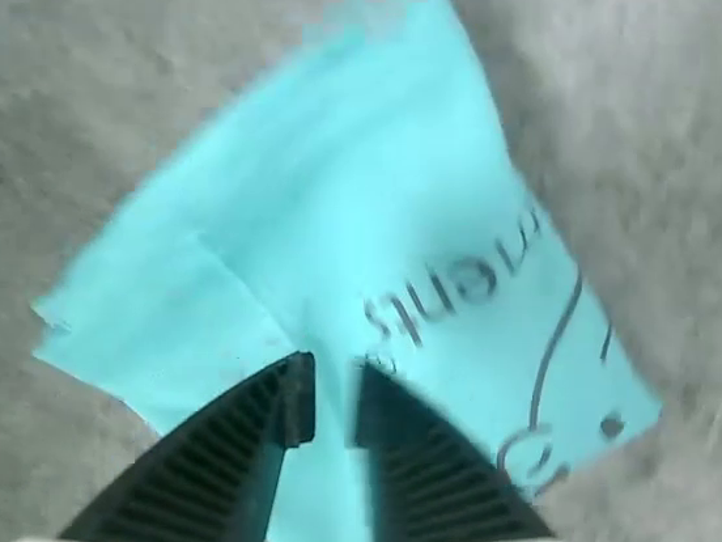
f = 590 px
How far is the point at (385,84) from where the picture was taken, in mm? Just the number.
175
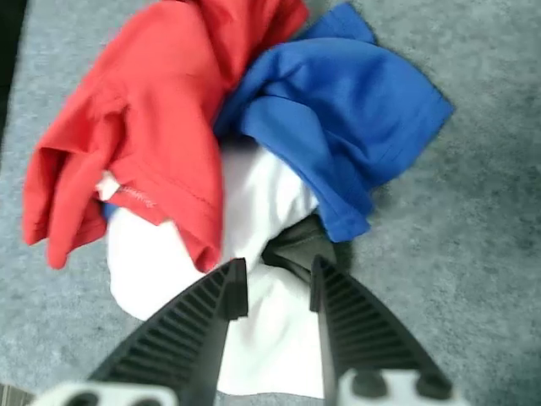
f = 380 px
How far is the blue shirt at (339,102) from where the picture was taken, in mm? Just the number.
244
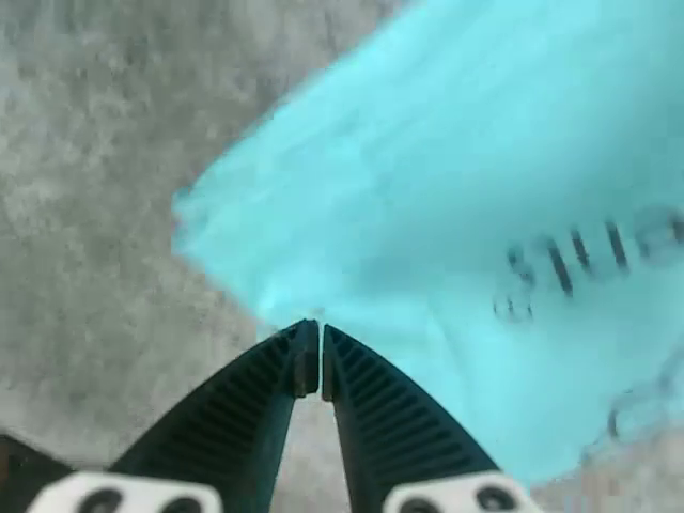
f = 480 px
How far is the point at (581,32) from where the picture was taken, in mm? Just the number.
129
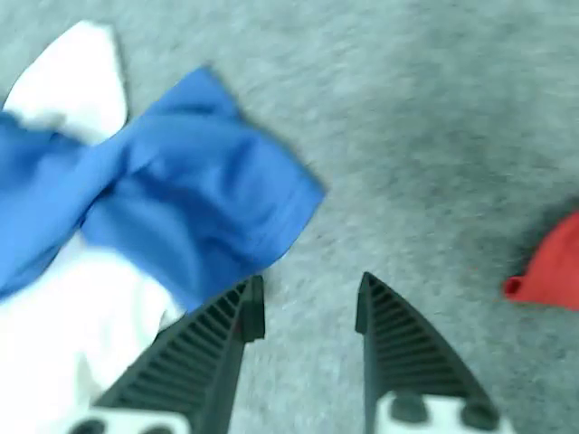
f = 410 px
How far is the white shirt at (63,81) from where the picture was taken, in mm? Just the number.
251
